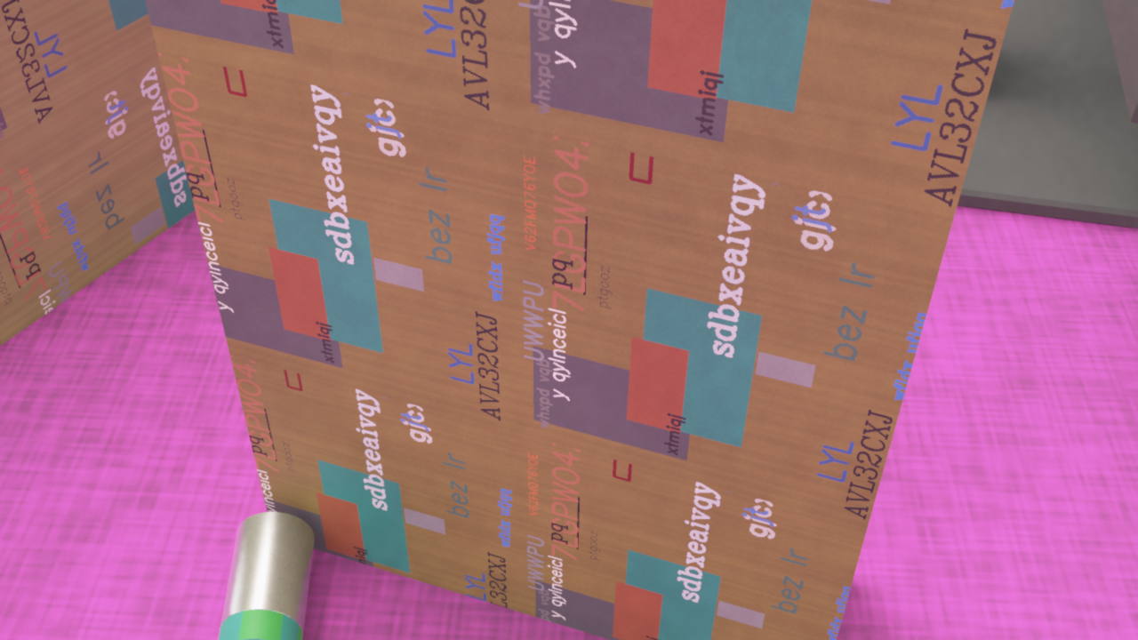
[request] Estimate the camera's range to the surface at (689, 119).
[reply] 271 mm
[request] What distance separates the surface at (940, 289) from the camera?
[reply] 547 mm
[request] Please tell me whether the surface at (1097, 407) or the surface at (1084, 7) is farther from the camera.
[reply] the surface at (1084, 7)
